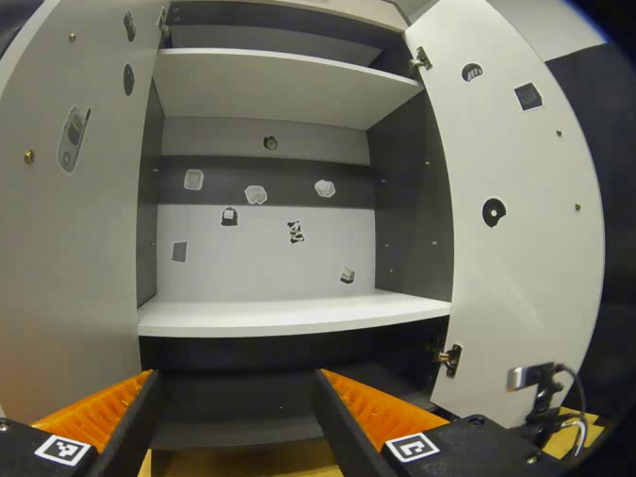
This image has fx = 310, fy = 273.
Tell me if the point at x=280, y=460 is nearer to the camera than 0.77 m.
yes
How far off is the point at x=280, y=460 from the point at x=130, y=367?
0.356 m
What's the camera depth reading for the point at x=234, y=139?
0.595 m
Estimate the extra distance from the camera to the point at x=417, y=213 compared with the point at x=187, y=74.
0.141 m
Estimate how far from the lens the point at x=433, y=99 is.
0.458 m
